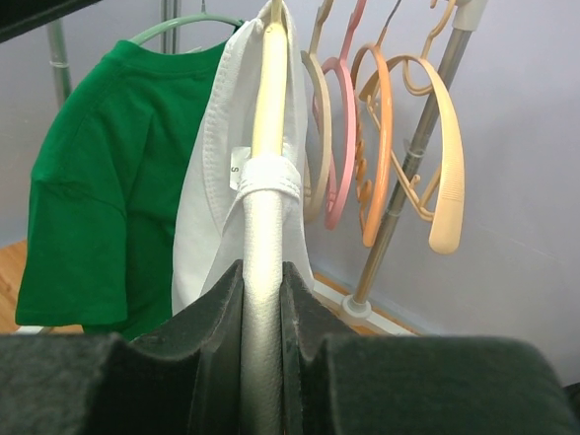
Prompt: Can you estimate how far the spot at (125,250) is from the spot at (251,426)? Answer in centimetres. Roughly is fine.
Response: roughly 43 centimetres

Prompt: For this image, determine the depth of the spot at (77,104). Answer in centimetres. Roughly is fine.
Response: roughly 34 centimetres

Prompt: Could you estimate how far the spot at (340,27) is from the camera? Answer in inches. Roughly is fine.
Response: roughly 26 inches

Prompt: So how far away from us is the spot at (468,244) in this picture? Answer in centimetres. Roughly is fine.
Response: roughly 66 centimetres

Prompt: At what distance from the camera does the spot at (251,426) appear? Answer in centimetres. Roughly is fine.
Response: roughly 10 centimetres

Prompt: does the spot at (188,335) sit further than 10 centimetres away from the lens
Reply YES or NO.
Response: NO

